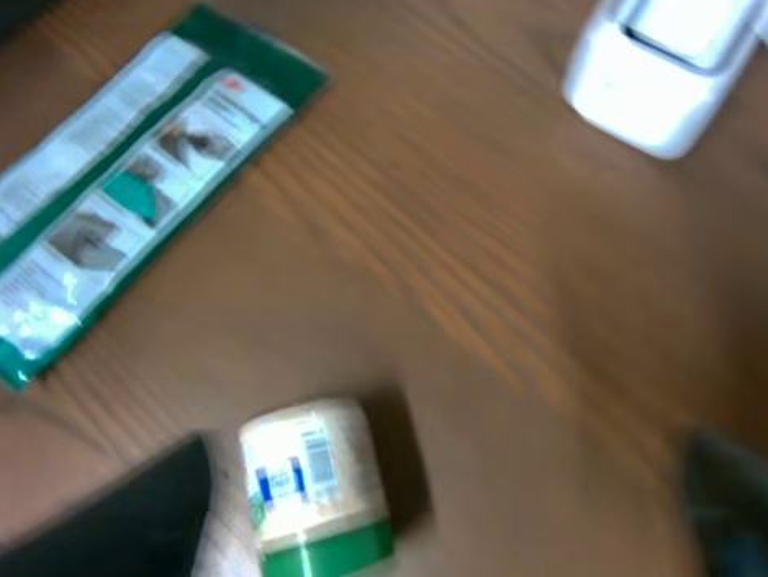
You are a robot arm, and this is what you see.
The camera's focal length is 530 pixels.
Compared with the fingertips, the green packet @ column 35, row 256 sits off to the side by 10.6 inches left.
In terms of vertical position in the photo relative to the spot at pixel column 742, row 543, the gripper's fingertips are further up.
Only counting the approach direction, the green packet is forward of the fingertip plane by 9.8 inches.
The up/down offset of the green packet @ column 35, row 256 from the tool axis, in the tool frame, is 2.3 inches down.
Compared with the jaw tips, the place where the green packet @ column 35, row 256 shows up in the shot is higher.
